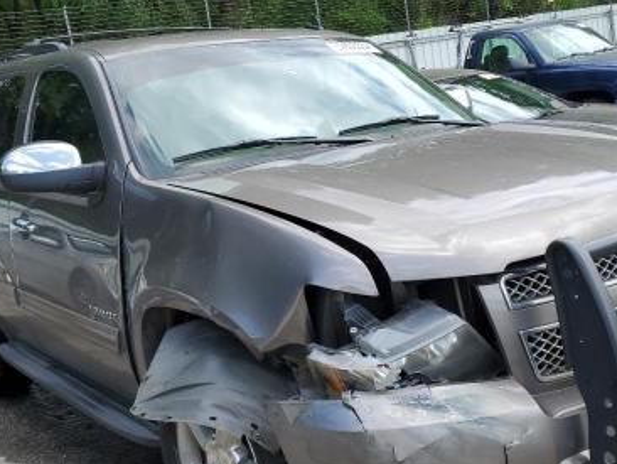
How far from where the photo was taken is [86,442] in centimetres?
473

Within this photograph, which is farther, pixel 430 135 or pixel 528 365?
pixel 430 135

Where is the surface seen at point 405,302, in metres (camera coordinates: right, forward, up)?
(0.27, 2.57, -0.20)

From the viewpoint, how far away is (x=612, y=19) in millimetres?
24130

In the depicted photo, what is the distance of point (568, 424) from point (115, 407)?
206 cm

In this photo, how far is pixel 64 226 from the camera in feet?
12.5

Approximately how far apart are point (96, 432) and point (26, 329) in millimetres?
680

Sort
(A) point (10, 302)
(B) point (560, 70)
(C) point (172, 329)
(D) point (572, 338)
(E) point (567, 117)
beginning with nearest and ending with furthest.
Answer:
(D) point (572, 338) → (C) point (172, 329) → (A) point (10, 302) → (E) point (567, 117) → (B) point (560, 70)

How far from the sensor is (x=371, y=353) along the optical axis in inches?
96.0

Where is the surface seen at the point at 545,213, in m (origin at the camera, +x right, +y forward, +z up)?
(0.68, 2.67, 0.05)

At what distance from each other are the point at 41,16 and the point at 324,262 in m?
16.1

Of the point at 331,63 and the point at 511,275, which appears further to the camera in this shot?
the point at 331,63

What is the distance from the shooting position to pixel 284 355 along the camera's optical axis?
2.64m

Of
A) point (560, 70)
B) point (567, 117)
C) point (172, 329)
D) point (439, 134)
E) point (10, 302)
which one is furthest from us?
point (560, 70)

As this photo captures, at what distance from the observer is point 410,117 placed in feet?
13.1

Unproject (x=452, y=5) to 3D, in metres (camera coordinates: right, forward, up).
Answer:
(3.75, 24.56, 5.86)

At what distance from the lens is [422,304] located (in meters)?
2.54

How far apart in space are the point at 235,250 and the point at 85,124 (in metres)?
1.37

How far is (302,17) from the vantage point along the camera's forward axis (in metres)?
20.3

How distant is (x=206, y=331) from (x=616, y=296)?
1288mm

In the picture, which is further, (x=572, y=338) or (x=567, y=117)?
(x=567, y=117)

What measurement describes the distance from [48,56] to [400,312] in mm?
2587

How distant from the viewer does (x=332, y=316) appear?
2.56 metres
